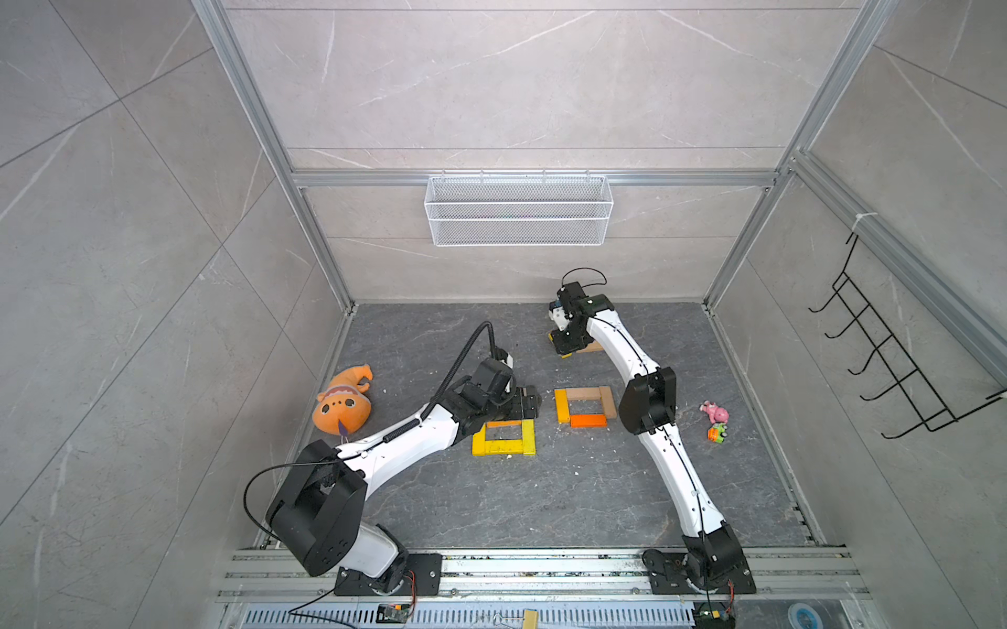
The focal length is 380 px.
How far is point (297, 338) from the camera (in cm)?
97.7
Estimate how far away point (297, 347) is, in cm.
98.8
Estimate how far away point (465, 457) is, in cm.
90.8
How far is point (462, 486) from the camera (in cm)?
86.4
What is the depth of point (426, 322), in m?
1.183
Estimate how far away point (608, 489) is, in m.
0.861
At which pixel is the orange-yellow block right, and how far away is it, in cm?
(563, 407), 98.4 cm
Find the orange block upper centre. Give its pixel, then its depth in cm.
(585, 420), 96.6 cm
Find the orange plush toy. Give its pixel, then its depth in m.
(344, 410), 0.884 m
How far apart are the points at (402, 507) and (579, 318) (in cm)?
56.9
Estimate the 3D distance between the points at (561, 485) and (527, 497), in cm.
8.3
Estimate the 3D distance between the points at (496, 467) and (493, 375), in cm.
34.0
